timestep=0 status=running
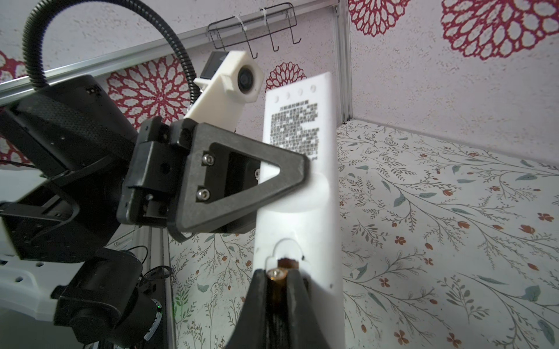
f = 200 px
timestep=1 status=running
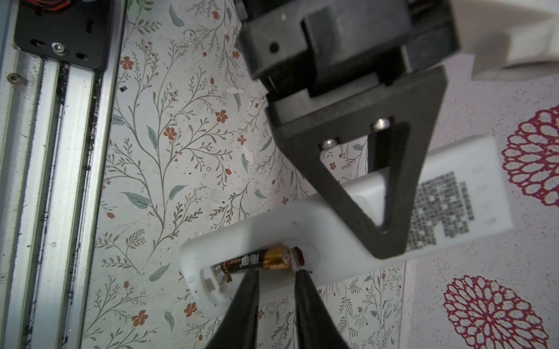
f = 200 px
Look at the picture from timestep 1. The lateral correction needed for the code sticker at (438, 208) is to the right.
